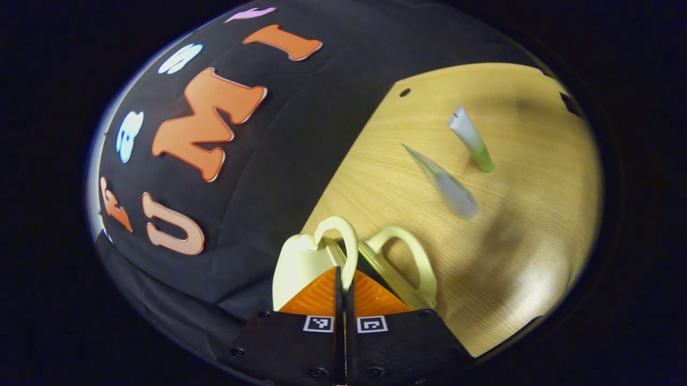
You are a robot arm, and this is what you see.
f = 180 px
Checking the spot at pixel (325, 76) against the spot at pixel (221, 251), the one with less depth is the spot at pixel (325, 76).
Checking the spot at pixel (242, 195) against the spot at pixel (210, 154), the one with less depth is the spot at pixel (210, 154).
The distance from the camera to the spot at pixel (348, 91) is 0.49 m.
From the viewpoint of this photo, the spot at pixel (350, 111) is 0.54 m away.
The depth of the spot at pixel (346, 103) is 0.52 m.
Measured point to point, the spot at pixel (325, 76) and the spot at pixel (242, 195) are 0.53 m apart.
